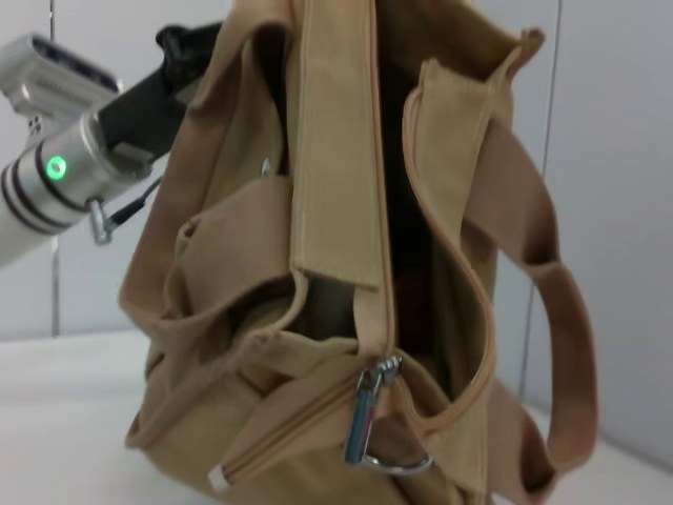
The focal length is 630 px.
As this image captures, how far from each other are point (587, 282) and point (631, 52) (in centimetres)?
22.9

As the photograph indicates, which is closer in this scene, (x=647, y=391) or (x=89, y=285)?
(x=647, y=391)

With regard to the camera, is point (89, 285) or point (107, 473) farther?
point (89, 285)

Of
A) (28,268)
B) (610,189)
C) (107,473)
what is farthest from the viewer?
(28,268)

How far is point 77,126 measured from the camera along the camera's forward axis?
1.216 feet

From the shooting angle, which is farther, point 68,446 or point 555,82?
point 555,82

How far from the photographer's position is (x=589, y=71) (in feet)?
2.158

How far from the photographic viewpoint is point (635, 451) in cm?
60.8

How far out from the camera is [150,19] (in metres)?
0.789

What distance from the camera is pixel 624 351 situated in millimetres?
624

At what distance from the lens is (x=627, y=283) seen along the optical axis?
62.2 cm

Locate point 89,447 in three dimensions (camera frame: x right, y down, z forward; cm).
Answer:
(-21.8, 16.6, 55.3)

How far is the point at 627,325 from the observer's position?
622mm

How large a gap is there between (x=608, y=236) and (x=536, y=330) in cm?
13.6

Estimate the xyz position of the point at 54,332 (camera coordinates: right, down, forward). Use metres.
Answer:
(-0.365, 0.099, 0.811)

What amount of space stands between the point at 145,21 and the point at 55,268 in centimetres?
32.5

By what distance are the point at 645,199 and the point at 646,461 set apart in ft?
0.801

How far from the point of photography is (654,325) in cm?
59.7

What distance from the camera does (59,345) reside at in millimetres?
801

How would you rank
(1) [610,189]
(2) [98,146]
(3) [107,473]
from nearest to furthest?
(2) [98,146]
(3) [107,473]
(1) [610,189]

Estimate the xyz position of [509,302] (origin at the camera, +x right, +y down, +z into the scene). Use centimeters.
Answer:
(19.3, 5.6, 74.1)

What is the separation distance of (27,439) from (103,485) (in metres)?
0.120
